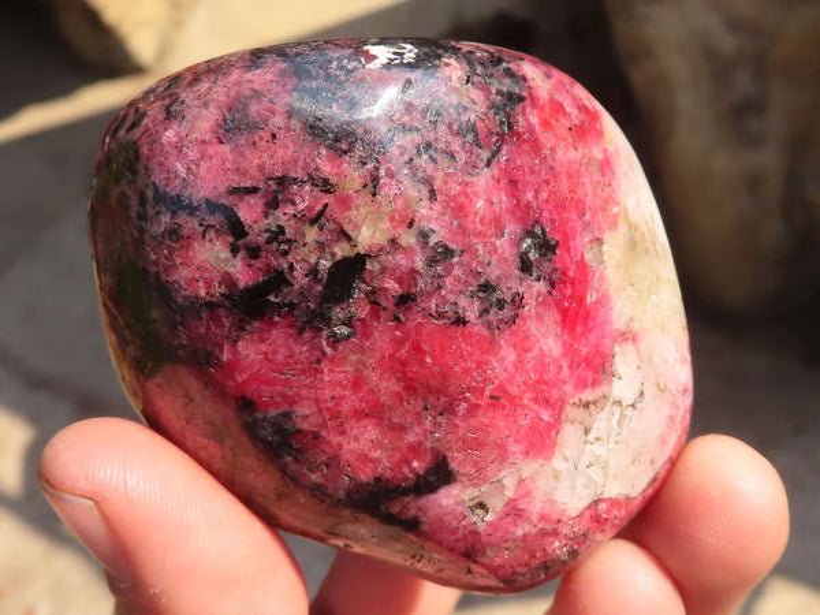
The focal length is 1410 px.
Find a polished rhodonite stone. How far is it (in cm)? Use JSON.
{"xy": [397, 298], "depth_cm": 14.6}
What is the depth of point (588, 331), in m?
0.15
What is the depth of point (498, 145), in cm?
15.0
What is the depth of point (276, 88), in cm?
14.8
